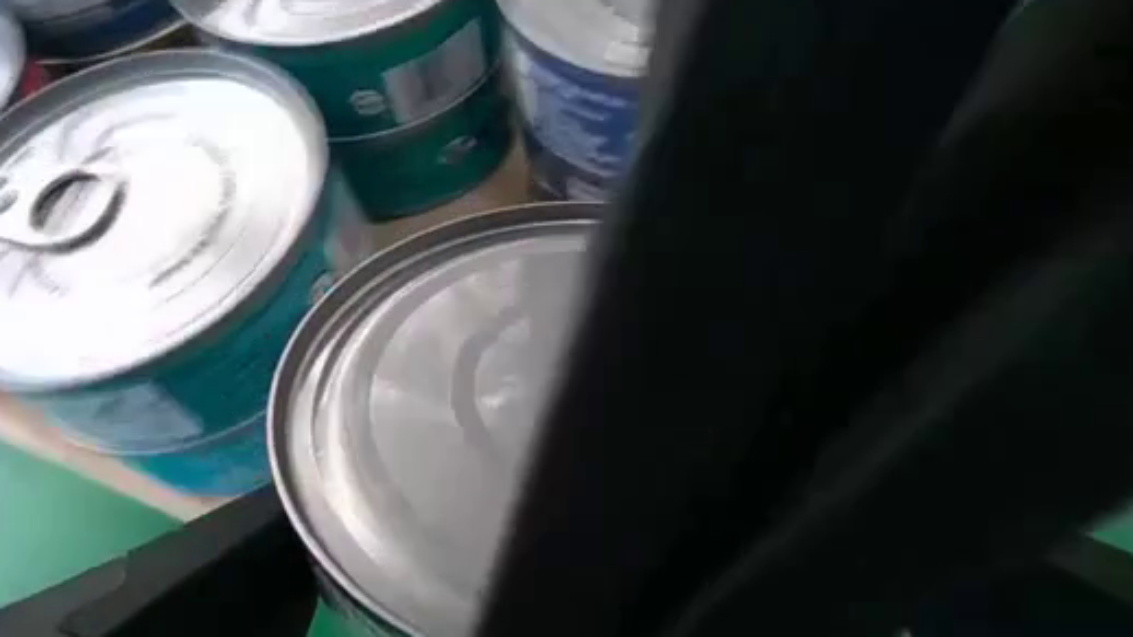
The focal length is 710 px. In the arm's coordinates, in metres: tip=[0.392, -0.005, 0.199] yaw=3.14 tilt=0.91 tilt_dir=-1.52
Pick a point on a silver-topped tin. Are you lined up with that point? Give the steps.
Silver-topped tin: pixel (436, 443)
Where the gripper would land, going straight down: (605, 496)
Error right in the image ≈ -0.020 m
Error up in the image ≈ -0.004 m
Image right, in the arm's axes = (cos(yaw), sin(yaw)) = (cos(3.14), sin(3.14)) = (-1.000, 0.002)
Image up, in the arm's axes = (-sin(yaw), cos(yaw)) = (-0.002, -1.000)
Move = error right · image right + error up · image up = -0.020 · (-1.000, 0.002) + (-0.004) · (-0.002, -1.000) = (0.020, 0.004) m
Target = tip + move = (0.392, -0.005) + (0.020, 0.004) = (0.412, -0.001) m
Distance to move = √(0.020² + 0.004²) = 0.02040 m
Lined up (within 0.02 m)? 0.02040 ≥ 0.02, so no
